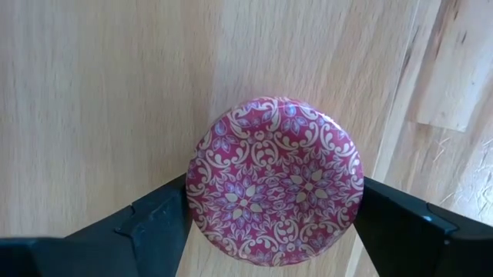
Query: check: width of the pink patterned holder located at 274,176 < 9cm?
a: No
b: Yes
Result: b
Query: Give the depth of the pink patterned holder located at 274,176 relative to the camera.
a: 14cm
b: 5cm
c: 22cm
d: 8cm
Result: d
